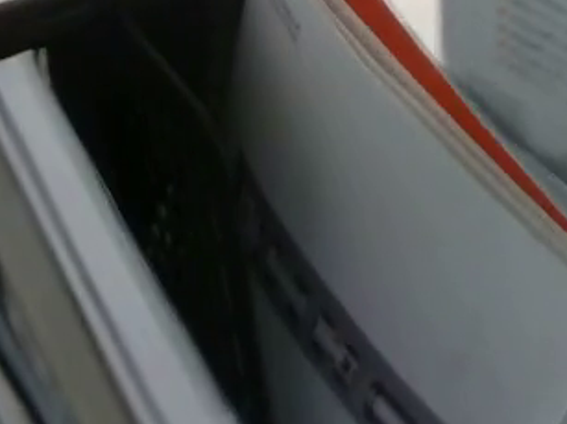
Tell me how far into the scene the spot at pixel x=36, y=141 sits, measured from the camera. (in centimetres)
about 36.1 centimetres
Could you estimate how far the spot at pixel x=135, y=364 is from the camera, in centimetres?
about 31.1 centimetres
distance from camera to the spot at pixel x=48, y=404, in centimetres?
about 30.2 centimetres
What's the spatial distance between the spot at pixel x=48, y=404 and the spot at pixel x=135, y=364, in centimetres?
about 2.5 centimetres
The spot at pixel x=91, y=13 from the spot at pixel x=26, y=168, distance, in centimetres?
about 11.8 centimetres
Please report how much more distance separates the camera from the spot at pixel x=187, y=4 than from the spot at pixel x=26, y=168. (in centimetres)
about 12.6 centimetres
How far does the camera sit from the spot at pixel x=128, y=61, in centimetres?
about 46.3 centimetres
What's the range from the camera to the spot at pixel x=91, y=13, in centimetres?
about 45.2 centimetres
